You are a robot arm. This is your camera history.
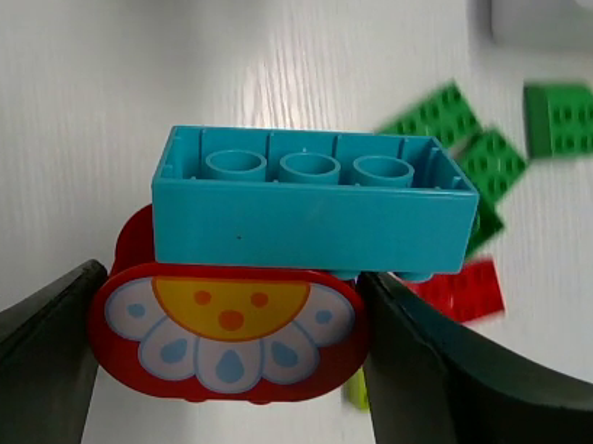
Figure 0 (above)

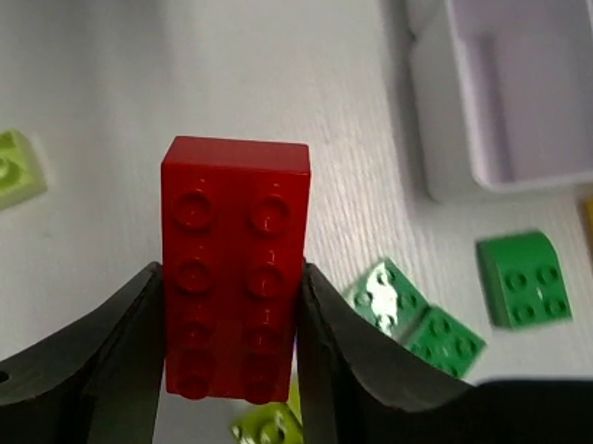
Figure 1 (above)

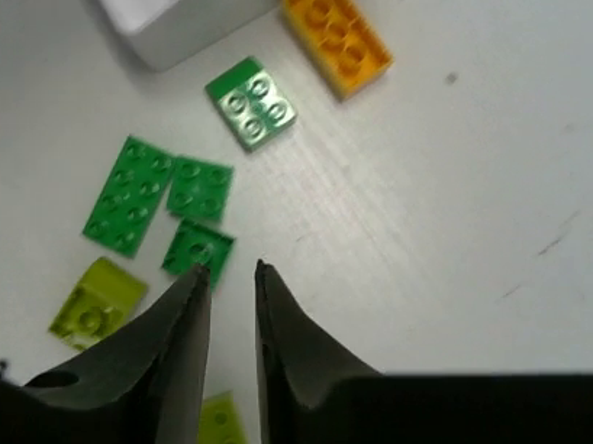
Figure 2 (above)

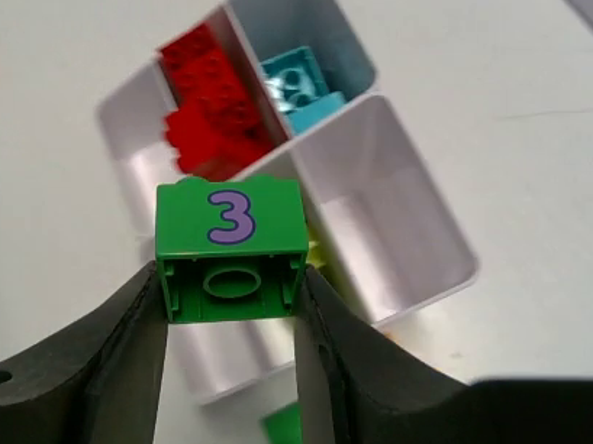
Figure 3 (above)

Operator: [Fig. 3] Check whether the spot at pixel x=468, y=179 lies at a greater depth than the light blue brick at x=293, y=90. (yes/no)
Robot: Yes.
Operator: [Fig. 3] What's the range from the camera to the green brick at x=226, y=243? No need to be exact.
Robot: 5 inches.
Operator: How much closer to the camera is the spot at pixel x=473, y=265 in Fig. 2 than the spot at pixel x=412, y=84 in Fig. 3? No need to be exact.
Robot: 3 inches.
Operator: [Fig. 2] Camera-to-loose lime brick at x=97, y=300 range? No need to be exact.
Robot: 12 inches.
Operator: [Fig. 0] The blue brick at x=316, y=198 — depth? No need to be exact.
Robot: 4 inches.
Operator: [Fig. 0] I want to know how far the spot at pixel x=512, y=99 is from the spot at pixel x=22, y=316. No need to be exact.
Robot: 12 inches.
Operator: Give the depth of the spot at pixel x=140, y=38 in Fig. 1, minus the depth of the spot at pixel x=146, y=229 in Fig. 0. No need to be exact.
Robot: 7 inches.
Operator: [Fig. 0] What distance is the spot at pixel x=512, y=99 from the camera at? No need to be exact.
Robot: 13 inches.
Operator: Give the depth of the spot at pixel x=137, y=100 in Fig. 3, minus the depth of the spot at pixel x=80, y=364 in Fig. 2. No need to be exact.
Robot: 11 inches.
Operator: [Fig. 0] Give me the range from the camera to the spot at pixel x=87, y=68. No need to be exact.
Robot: 11 inches.
